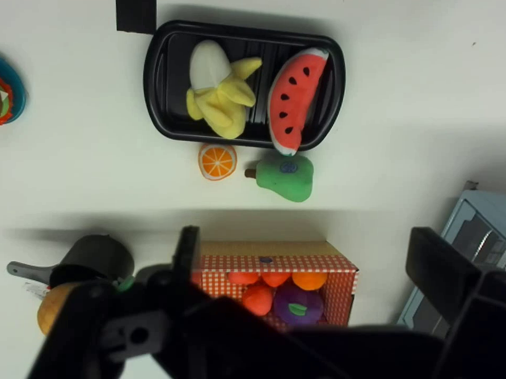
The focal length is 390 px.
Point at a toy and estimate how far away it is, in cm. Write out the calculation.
Location: (220, 95)
Edges: (189, 78), (254, 103)
Size in the image = √((254 − 189)² + (103 − 78)²) = 70 px
Physical size ≈ 8.6 cm
Distance = focal length × physical size ÷ size in the image = 390 × 8.6 ÷ 70 = 47.9 cm
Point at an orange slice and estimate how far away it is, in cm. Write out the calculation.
Location: (217, 159)
Edges: (198, 162), (236, 162)
Size in the image = 236 − 198 = 38 px
Physical size ≈ 5.3 cm
Distance = focal length × physical size ÷ size in the image = 390 × 5.3 ÷ 38 = 54.4 cm
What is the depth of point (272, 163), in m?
0.546
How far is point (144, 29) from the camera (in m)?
0.488
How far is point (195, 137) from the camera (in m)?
0.533
